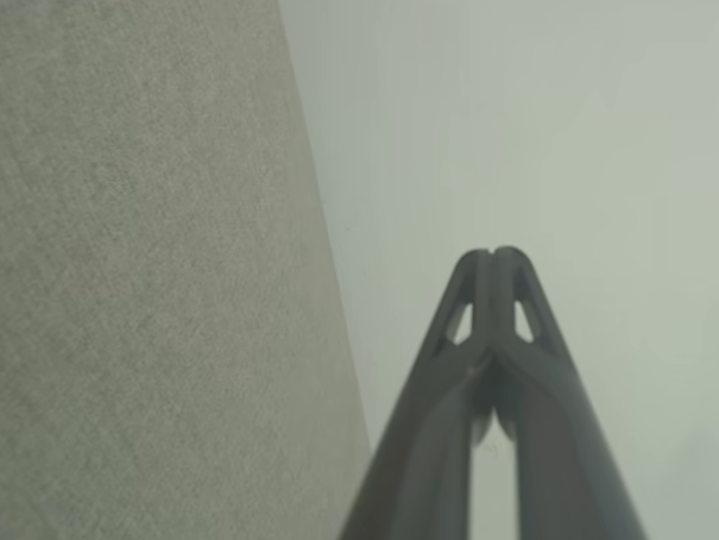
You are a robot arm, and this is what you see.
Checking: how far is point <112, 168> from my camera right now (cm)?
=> 22.5
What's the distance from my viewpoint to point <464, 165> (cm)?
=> 62.9
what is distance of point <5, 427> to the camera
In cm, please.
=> 19.0
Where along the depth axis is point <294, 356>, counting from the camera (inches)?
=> 15.3
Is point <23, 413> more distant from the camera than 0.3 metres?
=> No
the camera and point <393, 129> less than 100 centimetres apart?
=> Yes
